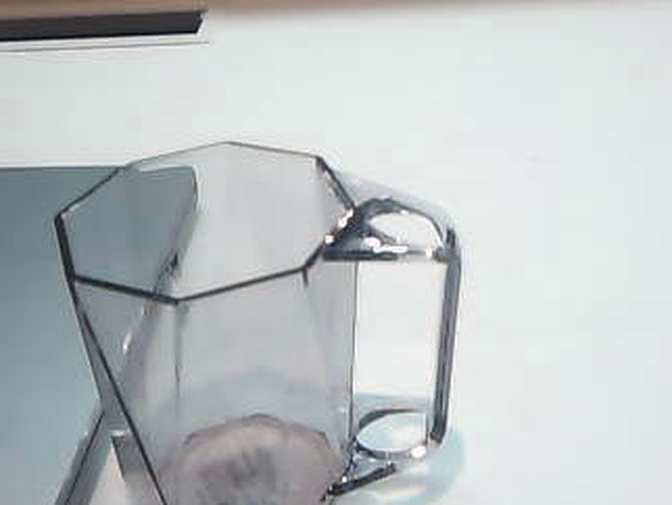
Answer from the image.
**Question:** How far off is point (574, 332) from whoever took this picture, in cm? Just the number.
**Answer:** 36.7

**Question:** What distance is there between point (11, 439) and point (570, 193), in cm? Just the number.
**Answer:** 27.2

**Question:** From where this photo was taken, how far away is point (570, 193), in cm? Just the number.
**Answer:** 45.1

